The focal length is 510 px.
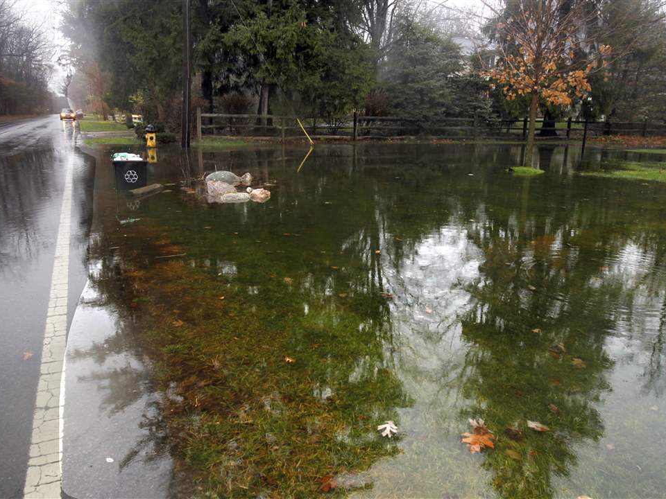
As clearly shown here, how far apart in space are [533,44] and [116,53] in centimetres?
2181

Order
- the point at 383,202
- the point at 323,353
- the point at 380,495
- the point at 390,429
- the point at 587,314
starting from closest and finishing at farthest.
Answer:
the point at 380,495
the point at 390,429
the point at 323,353
the point at 587,314
the point at 383,202

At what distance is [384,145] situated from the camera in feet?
98.9

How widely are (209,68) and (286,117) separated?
5180 millimetres

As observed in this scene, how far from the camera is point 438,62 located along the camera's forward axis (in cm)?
3186

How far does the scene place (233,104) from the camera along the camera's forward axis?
30.9m

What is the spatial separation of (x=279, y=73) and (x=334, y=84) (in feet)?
10.3

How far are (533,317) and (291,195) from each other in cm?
762

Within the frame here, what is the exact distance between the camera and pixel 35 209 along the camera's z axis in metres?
9.90

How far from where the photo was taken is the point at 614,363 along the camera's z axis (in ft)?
13.6

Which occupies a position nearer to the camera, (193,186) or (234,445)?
(234,445)

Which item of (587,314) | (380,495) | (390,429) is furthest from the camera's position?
(587,314)

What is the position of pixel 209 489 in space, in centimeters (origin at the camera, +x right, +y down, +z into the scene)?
(-65, 127, 271)

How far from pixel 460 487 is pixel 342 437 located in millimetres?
747

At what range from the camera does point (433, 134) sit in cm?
3476

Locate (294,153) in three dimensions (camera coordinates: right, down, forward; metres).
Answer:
(-1.75, -4.37, 23.40)

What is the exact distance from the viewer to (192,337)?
4.45 meters

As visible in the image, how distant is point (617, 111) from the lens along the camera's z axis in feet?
119

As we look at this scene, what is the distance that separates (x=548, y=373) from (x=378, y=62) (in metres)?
31.5

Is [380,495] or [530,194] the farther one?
[530,194]

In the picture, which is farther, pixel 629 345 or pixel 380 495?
pixel 629 345

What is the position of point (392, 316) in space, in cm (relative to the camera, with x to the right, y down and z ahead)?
(58, 65, 502)

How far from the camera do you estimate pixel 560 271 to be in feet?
21.2
